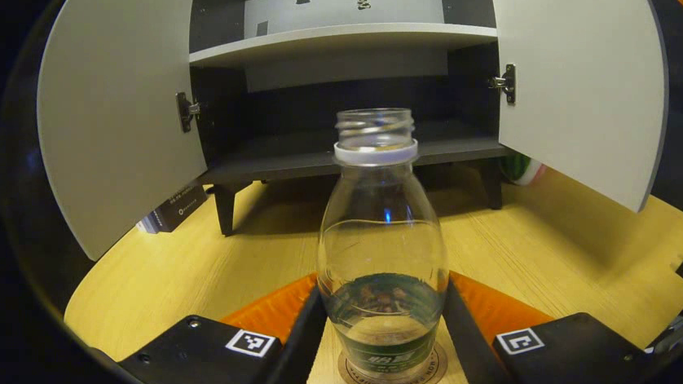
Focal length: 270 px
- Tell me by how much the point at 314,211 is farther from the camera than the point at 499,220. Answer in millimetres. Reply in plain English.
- The depth gap between the point at 499,220 and the farther point at 314,211 is 110mm.
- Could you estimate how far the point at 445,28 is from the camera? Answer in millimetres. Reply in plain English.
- The camera sees the point at 445,28 at a depth of 249mm.
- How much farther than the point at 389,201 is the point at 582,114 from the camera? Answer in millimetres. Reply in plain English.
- The point at 582,114 is more remote from the camera than the point at 389,201 by 56mm.
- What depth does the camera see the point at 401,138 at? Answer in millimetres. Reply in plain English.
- The camera is separated from the point at 401,138 by 93mm.
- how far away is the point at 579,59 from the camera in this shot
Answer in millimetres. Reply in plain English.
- The distance from the camera to the point at 579,59 is 133mm.
